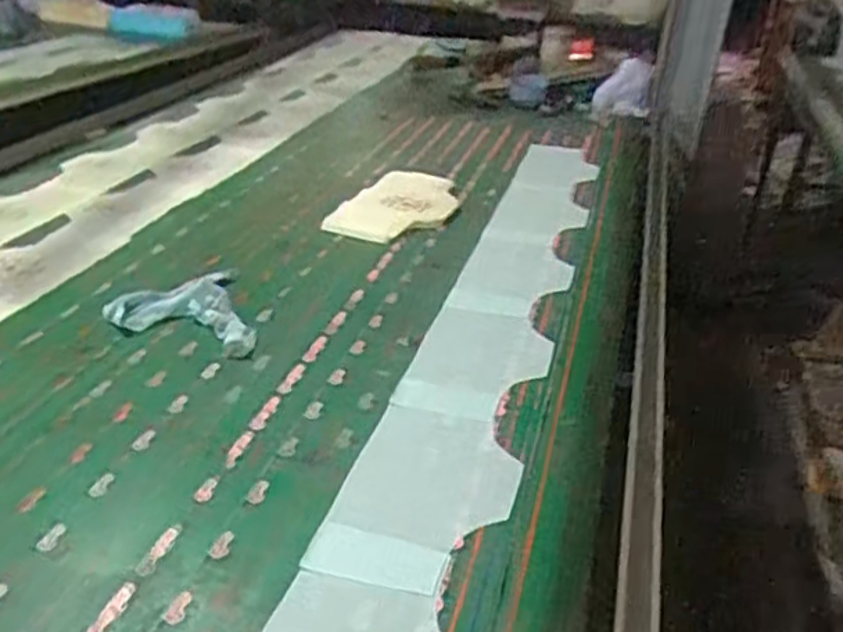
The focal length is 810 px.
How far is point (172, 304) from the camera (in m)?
1.077
